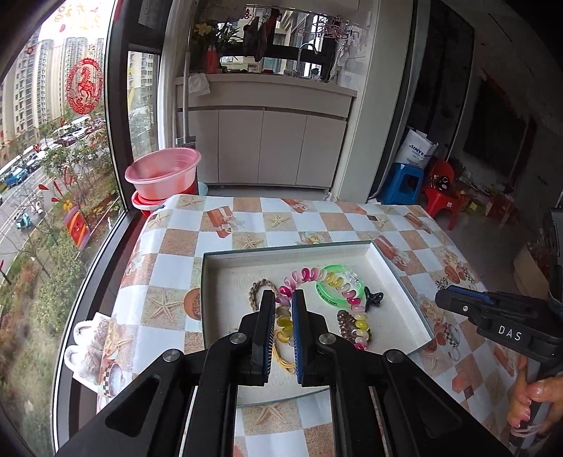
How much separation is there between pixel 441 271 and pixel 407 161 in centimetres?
142.5

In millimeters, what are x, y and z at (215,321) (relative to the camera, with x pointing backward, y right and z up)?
(-255, -88, -103)

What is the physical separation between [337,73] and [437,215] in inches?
64.51

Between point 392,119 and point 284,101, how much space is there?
73.8 cm

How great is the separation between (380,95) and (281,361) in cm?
150.6

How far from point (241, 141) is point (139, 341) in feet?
4.540

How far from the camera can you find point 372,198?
1.640 meters

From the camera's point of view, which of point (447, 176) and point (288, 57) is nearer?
point (288, 57)

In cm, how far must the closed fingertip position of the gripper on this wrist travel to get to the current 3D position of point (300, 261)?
22.6

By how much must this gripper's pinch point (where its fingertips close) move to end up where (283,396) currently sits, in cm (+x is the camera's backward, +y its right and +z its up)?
(-6.5, 0.0, -13.7)

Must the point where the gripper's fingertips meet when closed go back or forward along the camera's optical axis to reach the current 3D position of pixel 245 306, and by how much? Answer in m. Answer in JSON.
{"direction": "forward", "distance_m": 0.149}

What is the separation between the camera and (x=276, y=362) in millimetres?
225

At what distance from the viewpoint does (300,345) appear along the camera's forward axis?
0.258 ft

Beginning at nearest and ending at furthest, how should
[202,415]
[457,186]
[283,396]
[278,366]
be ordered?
[202,415] < [283,396] < [278,366] < [457,186]

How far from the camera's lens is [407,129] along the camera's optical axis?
4.346 feet

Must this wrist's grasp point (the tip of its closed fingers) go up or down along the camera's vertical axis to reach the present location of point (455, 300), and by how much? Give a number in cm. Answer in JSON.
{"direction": "down", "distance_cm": 2.0}

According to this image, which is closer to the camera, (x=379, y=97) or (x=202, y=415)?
(x=202, y=415)

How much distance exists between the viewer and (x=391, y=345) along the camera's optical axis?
254 millimetres

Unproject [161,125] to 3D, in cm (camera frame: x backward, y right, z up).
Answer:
(-110.3, -79.5, 75.0)

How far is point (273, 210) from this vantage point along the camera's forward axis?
0.471 meters

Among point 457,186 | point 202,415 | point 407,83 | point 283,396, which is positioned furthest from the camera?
point 457,186

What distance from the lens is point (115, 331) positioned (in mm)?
205

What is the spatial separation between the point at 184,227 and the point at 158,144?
4.118 ft

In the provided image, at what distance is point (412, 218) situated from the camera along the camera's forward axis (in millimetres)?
533

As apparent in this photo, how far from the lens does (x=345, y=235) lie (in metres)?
0.434

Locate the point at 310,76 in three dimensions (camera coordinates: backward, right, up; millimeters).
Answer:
(-1517, 236, 1454)

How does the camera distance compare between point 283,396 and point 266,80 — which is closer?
point 283,396
